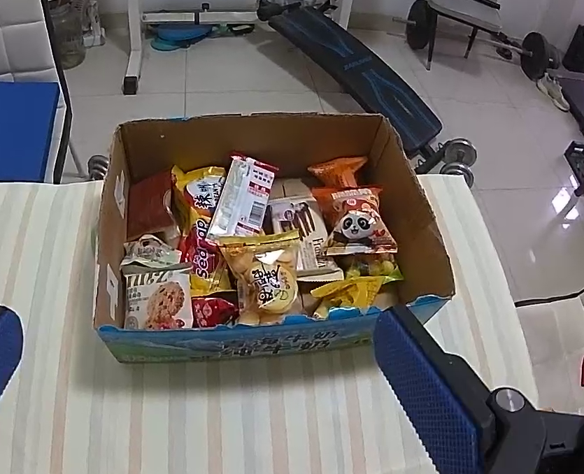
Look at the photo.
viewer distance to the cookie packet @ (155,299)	409 millimeters
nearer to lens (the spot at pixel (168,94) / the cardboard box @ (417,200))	The cardboard box @ (417,200)
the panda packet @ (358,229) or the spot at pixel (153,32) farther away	The spot at pixel (153,32)
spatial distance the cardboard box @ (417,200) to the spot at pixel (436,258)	68 millimeters
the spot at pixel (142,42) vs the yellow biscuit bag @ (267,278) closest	The yellow biscuit bag @ (267,278)
